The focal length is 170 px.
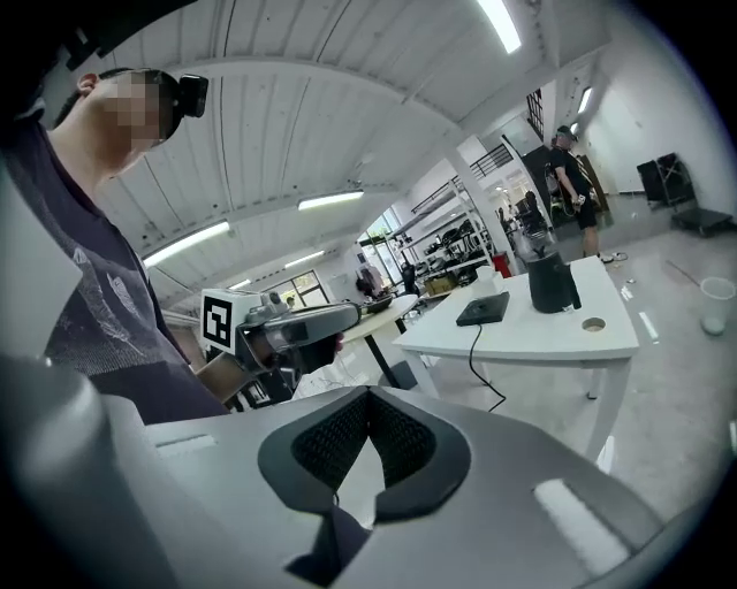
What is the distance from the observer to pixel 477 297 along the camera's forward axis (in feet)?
2.476

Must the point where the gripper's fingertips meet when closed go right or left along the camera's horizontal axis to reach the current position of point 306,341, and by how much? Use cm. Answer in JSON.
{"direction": "left", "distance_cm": 5.9}

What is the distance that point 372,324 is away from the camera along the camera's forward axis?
4.616 ft

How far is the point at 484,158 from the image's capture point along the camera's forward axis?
540.9 centimetres

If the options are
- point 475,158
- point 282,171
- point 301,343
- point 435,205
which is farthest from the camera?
point 475,158

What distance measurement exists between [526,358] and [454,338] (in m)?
0.250

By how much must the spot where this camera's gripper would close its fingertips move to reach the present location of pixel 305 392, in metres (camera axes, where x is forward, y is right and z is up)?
(2.395, -1.002, -1.440)

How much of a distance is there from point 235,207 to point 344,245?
3.619 metres

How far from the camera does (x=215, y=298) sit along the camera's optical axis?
16.0 centimetres

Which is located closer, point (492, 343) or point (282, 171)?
point (492, 343)

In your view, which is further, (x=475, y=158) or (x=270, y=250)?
(x=475, y=158)

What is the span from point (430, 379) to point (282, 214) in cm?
325.0

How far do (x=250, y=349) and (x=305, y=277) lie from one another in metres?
5.171

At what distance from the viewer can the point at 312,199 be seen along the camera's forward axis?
2.194 m

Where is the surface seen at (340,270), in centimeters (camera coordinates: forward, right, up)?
(537.4, -90.1, 89.6)

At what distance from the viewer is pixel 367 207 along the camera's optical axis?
4172 mm

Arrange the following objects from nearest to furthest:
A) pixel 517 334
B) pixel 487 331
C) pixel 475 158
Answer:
pixel 517 334 → pixel 487 331 → pixel 475 158

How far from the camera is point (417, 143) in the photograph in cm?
233.8

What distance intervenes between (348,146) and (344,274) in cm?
373.8

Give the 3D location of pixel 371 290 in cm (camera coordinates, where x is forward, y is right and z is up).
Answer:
(556.1, 7.6, 28.7)

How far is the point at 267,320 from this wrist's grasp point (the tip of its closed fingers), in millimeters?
135

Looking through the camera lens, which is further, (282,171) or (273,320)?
(282,171)

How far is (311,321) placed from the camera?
6.89 inches

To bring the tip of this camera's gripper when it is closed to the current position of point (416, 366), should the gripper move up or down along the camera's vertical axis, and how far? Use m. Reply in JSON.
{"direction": "down", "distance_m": 0.270}

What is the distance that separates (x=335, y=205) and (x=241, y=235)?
1.921 meters

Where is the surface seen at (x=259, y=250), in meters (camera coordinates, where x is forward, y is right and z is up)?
(3.382, -2.395, 1.082)

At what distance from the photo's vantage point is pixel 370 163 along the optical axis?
8.162 feet
